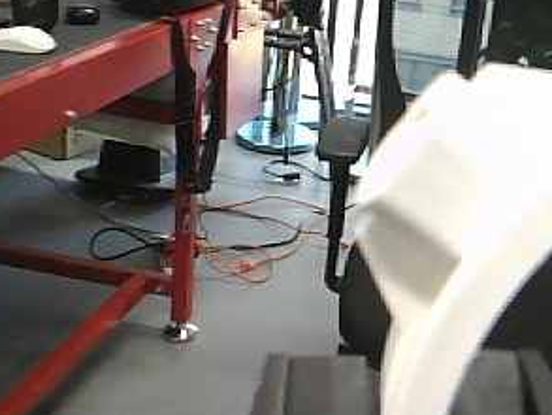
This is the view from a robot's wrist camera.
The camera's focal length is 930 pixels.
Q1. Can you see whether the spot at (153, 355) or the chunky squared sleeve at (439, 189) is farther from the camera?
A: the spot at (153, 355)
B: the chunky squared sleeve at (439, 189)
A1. A

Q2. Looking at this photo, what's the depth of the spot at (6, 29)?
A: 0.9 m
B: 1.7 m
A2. B

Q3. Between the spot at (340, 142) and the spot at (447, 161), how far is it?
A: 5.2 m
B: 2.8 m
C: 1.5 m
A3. C

